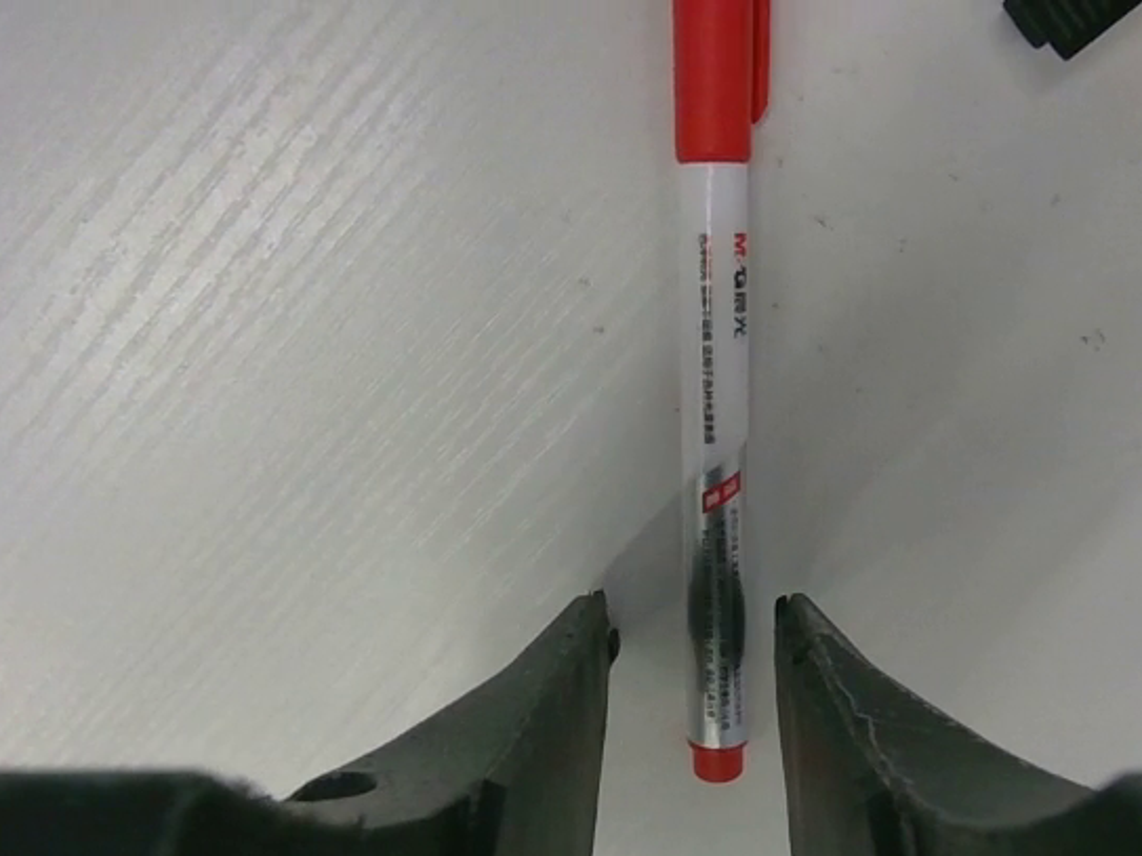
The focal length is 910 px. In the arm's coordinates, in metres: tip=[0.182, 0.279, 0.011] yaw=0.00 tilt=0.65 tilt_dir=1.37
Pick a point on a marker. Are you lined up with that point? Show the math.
Marker: at (714, 446)
Spot straight below the gripper: (690, 608)
Error right in the picture ~ 0.004 m
Error up in the picture ~ 0.028 m
Picture right, in the arm's axes = (cos(yaw), sin(yaw)) = (cos(0.00), sin(0.00)) = (1.000, 0.000)
Picture up, in the arm's axes = (-sin(yaw), cos(yaw)) = (0.000, 1.000)
Move = error right * picture right + error up * picture up = 0.004 * (1.000, 0.000) + 0.028 * (0.000, 1.000) = (0.004, 0.028) m
Target = tip + move = (0.182, 0.279) + (0.004, 0.028) = (0.186, 0.307) m
Distance to move = sqrt(0.004**2 + 0.028**2) = 0.028 m
Lined up (within 0.02 m)? 0.028 >= 0.02, so no
